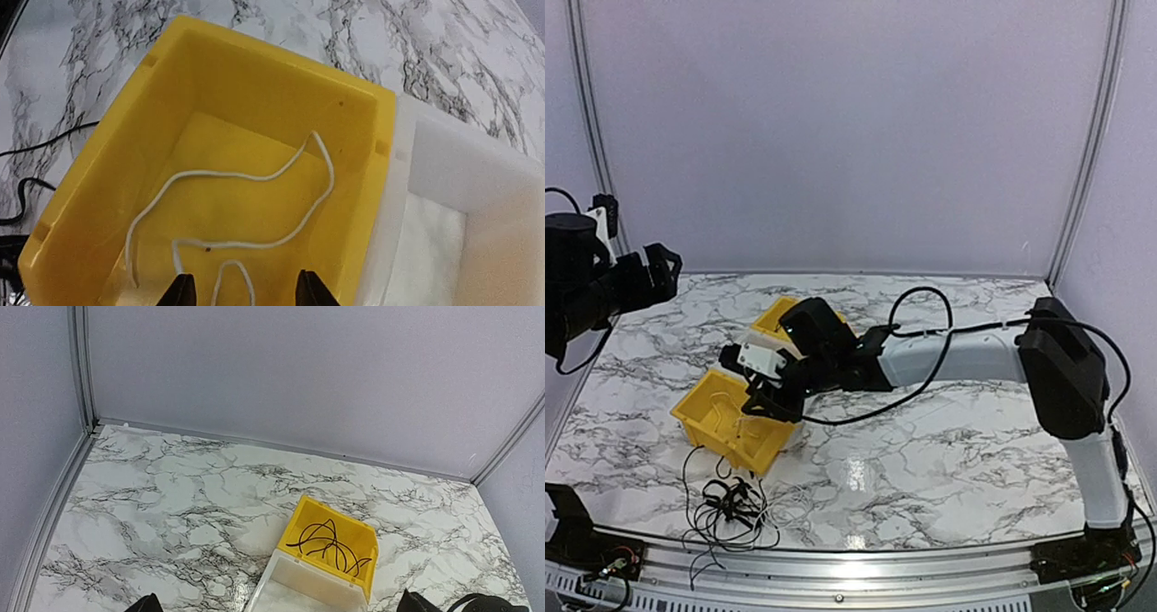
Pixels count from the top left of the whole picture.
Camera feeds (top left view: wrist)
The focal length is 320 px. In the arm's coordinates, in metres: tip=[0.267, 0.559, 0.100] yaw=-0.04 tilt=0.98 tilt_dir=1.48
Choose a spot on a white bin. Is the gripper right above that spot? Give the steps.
White bin: pixel (458, 221)
Spot straight below the gripper: (234, 291)
Offset right in the image ~ 0.164 m
Offset up in the image ~ 0.033 m
Image right, in the arm's axes = (cos(yaw), sin(yaw)) = (cos(-0.04), sin(-0.04)) = (0.999, -0.040)
Image up, in the arm's axes = (-sin(yaw), cos(yaw)) = (0.040, 0.999)
Move = offset right * image right + offset up * image up = 0.164 * (0.999, -0.040) + 0.033 * (0.040, 0.999) = (0.165, 0.026) m
New position = tip + move = (0.267, 0.559) + (0.165, 0.026) = (0.432, 0.585) m
Length of the move = sqrt(0.165**2 + 0.026**2) = 0.167 m
Lined up (within 0.02 m)? 0.167 >= 0.02, so no
